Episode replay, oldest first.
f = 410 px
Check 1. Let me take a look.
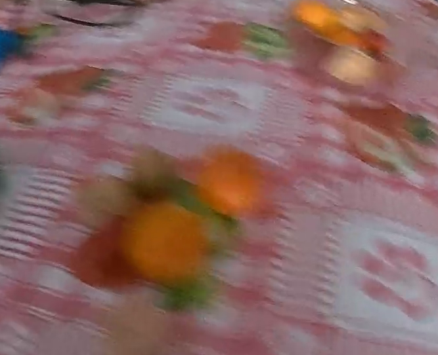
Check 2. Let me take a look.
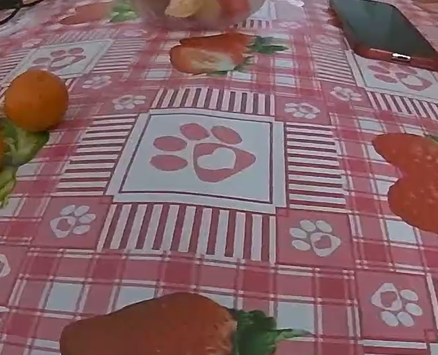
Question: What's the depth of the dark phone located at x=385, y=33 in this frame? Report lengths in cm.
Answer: Around 31.8 cm.

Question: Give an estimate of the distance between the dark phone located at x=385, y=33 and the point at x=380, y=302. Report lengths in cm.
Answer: Around 27.0 cm.

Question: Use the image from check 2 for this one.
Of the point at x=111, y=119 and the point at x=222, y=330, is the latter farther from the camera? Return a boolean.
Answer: False

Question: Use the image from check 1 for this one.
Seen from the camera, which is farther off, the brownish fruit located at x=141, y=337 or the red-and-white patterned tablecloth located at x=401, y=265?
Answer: The red-and-white patterned tablecloth.

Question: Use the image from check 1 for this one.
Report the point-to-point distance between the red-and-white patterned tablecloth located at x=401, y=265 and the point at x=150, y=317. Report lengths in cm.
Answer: Around 12.8 cm.

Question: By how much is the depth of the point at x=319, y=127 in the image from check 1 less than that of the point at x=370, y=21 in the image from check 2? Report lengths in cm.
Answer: 6.8 cm.

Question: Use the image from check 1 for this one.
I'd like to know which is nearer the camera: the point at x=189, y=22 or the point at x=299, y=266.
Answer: The point at x=299, y=266.

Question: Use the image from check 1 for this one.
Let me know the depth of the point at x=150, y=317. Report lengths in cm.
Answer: Around 16.9 cm.

